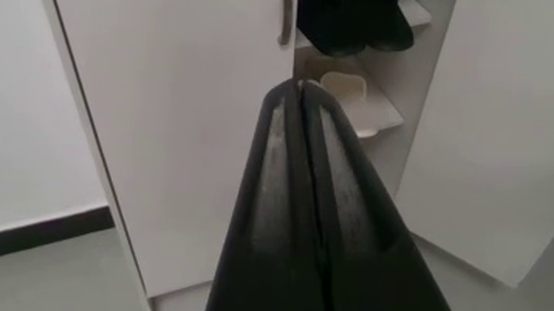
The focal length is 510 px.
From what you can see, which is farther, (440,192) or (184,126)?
(440,192)

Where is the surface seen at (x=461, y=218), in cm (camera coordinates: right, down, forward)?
(31.2, 10.5, 87.8)

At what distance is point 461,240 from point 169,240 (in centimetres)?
50.6

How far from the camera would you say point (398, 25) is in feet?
2.25

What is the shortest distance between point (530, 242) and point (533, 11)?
0.39 metres

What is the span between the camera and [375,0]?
0.71 meters

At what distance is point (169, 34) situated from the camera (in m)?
0.50

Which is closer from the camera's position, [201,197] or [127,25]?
[127,25]

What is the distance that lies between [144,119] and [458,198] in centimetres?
54.2

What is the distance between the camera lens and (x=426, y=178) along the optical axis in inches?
34.16

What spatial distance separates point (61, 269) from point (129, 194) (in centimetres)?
51.0

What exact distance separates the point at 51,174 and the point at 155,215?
37.9cm

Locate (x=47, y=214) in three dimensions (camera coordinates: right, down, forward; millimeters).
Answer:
(-472, 120, 1035)

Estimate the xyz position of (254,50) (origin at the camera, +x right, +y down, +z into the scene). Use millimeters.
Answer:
(-25, -118, 560)

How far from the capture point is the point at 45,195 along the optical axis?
3.280ft

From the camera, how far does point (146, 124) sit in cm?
57.4

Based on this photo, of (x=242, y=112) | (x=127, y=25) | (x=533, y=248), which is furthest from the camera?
(x=533, y=248)

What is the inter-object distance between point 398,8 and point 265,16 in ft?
0.88

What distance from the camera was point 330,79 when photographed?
2.909 feet

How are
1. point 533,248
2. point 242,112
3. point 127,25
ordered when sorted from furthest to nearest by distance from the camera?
point 533,248 → point 242,112 → point 127,25

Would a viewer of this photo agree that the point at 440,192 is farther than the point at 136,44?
Yes

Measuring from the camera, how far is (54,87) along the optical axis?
825mm

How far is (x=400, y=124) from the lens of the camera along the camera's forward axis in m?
0.90
